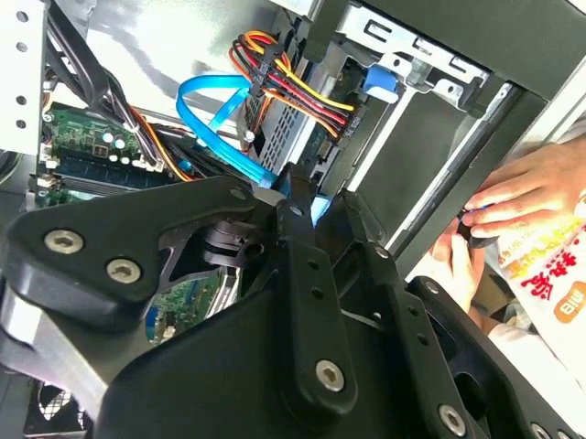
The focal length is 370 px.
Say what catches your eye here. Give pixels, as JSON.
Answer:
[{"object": "blue disk wire", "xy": [221, 113]}]

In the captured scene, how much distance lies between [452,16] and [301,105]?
2.82 inches

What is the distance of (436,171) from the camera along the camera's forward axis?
0.714ft

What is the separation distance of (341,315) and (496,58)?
0.485 ft

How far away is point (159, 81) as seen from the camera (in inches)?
11.59

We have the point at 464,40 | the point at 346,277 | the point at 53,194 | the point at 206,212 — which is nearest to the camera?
the point at 206,212

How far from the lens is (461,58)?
0.527 ft

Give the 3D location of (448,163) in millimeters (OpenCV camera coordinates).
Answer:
(87, -30, 201)

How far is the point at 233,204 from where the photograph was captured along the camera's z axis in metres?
0.105

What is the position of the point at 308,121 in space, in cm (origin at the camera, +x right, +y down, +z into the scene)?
(0.9, -5.0, 18.7)

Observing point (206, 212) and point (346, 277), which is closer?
point (206, 212)

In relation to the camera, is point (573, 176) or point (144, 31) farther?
point (573, 176)

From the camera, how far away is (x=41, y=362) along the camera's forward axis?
0.070 m

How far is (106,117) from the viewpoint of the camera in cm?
23.0

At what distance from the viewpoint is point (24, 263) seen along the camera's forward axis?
6.0 cm

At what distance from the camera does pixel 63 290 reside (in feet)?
0.201

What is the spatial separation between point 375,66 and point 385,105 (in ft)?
0.073

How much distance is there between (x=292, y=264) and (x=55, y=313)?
49 mm
